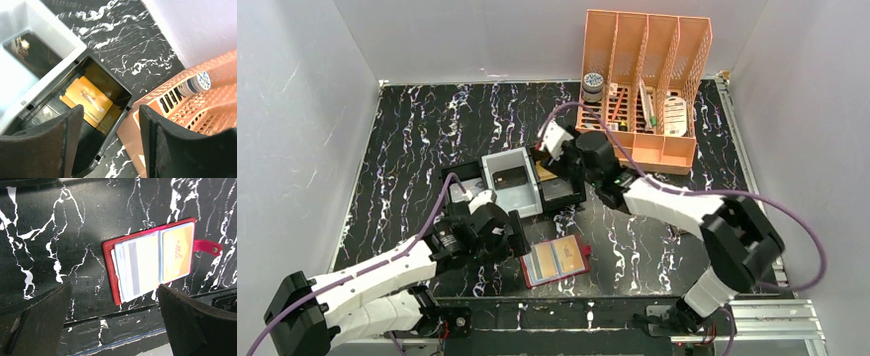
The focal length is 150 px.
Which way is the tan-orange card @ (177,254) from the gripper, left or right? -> For alignment with the tan-orange card @ (177,254), the direction of travel is right.
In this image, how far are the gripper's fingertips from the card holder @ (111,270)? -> Right now, the card holder @ (111,270) is 0.054 metres from the gripper tips.
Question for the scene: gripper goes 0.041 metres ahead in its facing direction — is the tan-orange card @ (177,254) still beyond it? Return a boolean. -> true
